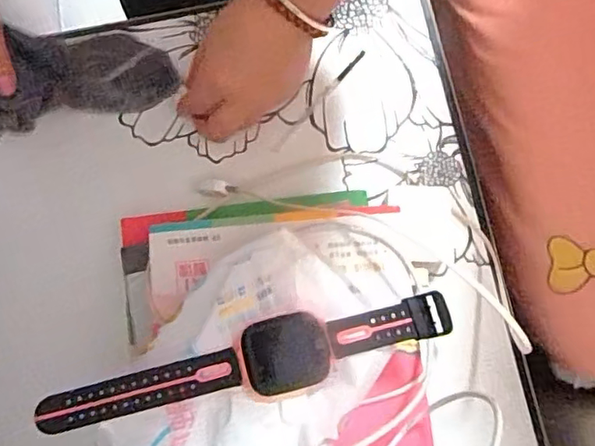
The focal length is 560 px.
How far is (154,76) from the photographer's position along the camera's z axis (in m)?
0.45

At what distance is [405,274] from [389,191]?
9.0cm

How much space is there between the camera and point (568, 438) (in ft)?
1.38

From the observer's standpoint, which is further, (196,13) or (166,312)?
(196,13)

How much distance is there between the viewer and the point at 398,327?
1.039 ft

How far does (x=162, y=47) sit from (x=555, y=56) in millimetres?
321

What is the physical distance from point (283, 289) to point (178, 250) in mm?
86

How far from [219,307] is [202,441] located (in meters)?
0.07

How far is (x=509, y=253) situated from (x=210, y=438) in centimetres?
29.1

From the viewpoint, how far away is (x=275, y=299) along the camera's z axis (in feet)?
1.05

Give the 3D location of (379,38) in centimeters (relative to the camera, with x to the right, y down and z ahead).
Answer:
(6.6, -15.2, 45.8)

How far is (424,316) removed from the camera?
320mm

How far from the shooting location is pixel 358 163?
0.44 metres

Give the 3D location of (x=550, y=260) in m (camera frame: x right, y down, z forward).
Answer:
(0.192, 0.028, 0.445)

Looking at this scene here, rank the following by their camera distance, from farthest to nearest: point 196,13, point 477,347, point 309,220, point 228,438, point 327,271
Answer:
point 196,13 > point 477,347 > point 309,220 > point 327,271 > point 228,438

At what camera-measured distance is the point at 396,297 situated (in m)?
0.37

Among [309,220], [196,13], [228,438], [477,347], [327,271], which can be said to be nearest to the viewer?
[228,438]

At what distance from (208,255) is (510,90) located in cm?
28.9

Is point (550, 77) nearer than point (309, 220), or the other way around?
point (309, 220)

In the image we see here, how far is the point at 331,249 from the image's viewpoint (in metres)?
0.37

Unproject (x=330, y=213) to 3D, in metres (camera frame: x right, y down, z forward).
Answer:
(0.021, -0.007, 0.379)

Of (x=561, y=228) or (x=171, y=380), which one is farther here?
(x=561, y=228)

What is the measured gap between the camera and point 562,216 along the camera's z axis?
44.2 centimetres
